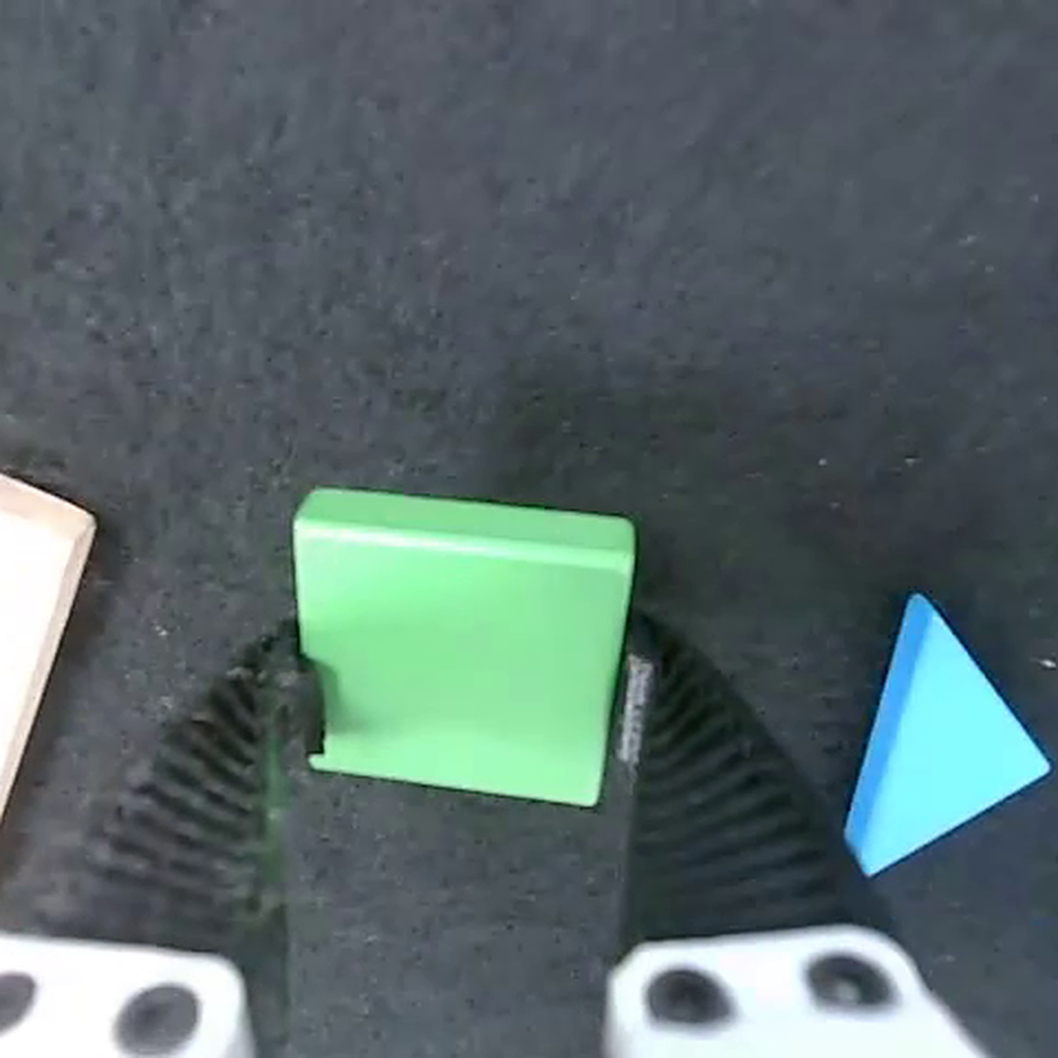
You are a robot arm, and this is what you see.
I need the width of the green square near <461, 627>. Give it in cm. About 3.9 centimetres across.
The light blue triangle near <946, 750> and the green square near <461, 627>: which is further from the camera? I'd go with the light blue triangle.
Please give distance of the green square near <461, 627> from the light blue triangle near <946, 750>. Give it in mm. Looks like 80 millimetres.
